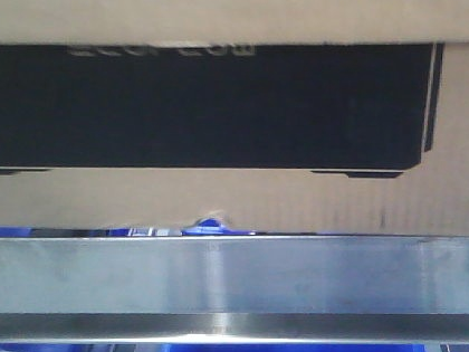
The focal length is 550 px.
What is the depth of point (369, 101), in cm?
25.3
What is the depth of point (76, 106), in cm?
25.8
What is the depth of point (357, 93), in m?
0.251
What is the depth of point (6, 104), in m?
0.259
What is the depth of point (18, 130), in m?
0.267
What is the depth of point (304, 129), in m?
0.262
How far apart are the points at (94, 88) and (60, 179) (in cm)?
6.1
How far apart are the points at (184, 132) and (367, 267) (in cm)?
13.8
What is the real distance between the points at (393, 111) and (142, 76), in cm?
11.6
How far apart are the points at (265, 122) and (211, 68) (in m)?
0.036
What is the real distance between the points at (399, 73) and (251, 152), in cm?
8.2
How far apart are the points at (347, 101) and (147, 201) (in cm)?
11.9
